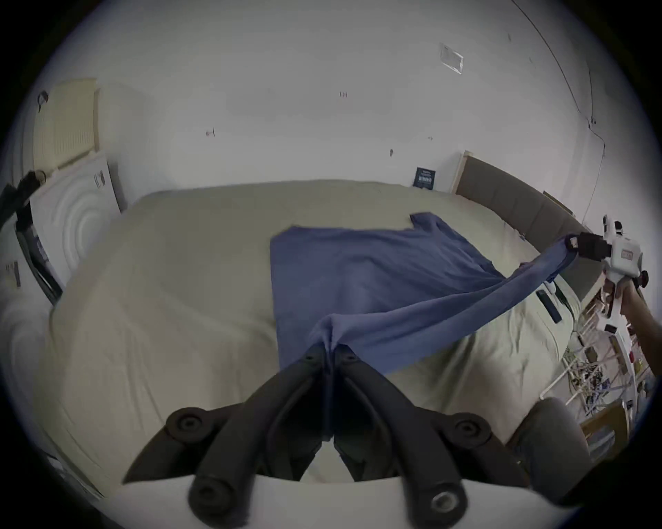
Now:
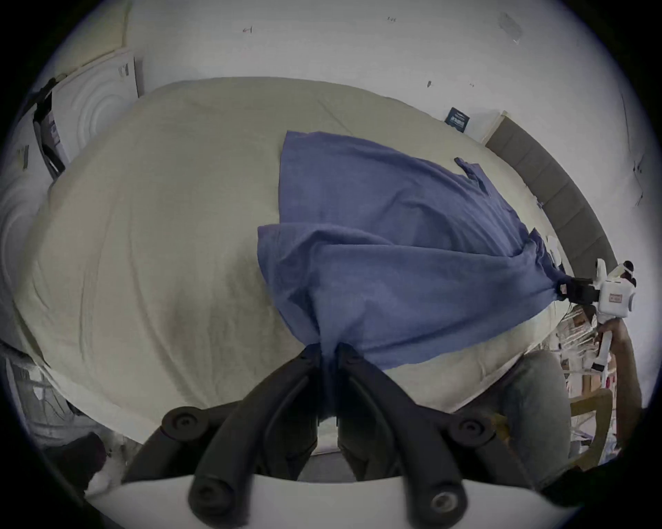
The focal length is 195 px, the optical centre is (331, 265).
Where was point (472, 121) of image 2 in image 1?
[438, 174]
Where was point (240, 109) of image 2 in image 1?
[218, 262]
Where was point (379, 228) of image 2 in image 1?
hidden
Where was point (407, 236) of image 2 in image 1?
hidden
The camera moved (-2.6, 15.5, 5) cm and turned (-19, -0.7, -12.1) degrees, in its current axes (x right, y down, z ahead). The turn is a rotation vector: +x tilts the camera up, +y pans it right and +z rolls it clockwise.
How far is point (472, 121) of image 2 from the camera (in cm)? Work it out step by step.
Match in image 1: (438, 174)
Lens distortion: too large to triangulate
Depth by eye ≈ 84.7 cm
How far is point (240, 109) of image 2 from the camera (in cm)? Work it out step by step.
Match in image 1: (218, 262)
Lens distortion: too large to triangulate
Depth by eye ≈ 30.2 cm
